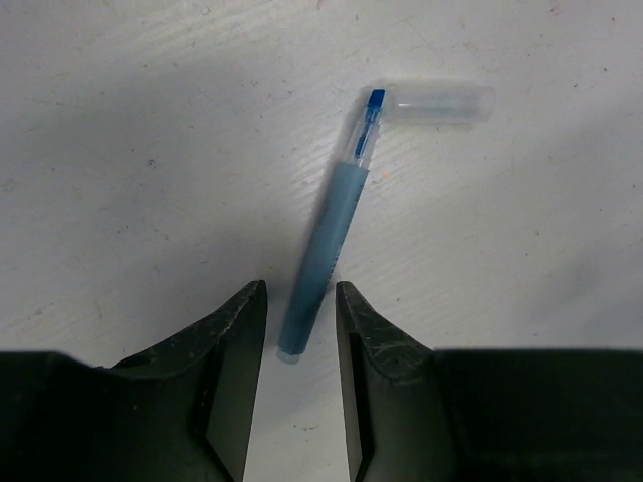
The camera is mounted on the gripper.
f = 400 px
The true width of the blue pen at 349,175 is 12 millimeters.
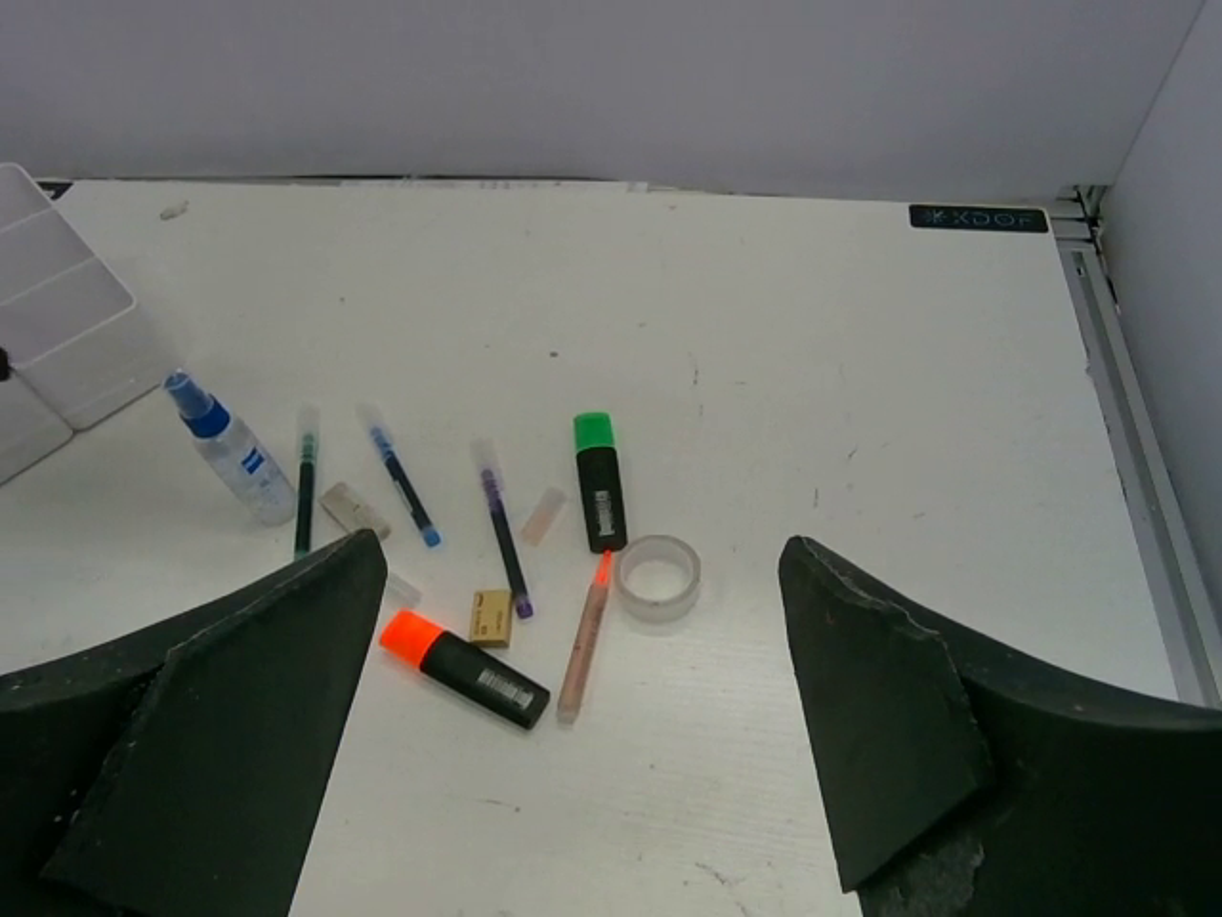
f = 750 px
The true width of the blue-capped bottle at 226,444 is 29 millimeters.
